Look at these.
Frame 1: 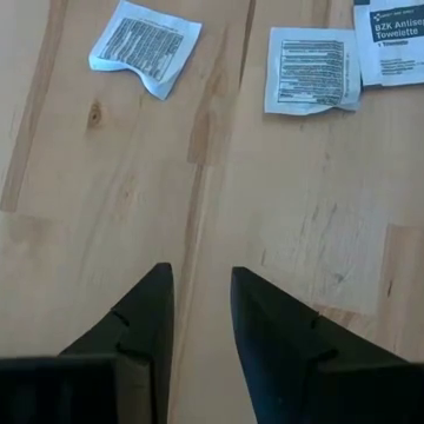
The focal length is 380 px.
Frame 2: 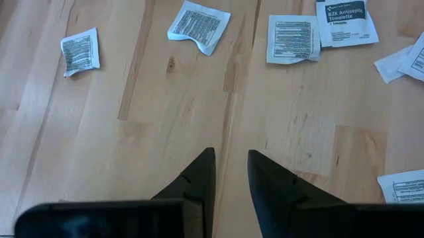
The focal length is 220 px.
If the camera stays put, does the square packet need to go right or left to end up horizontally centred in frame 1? Right
